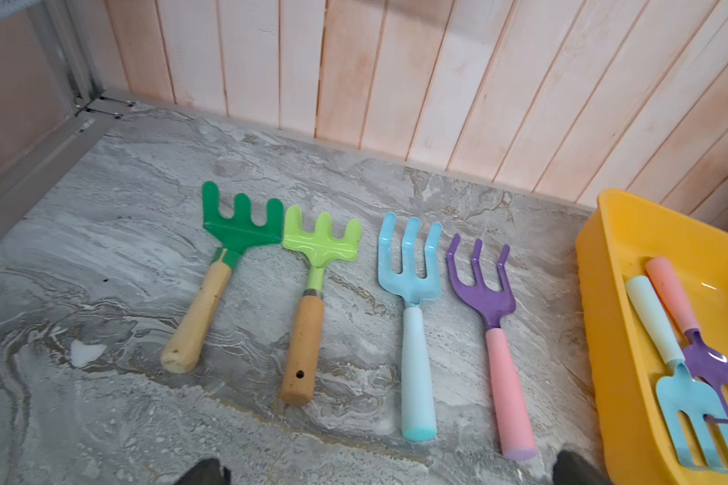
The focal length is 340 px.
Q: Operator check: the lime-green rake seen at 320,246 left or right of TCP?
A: Left
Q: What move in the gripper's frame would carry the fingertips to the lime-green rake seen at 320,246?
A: 6.5 centimetres to the left / 3.7 centimetres down / 24.2 centimetres forward
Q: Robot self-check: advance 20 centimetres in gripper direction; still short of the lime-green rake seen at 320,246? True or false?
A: True
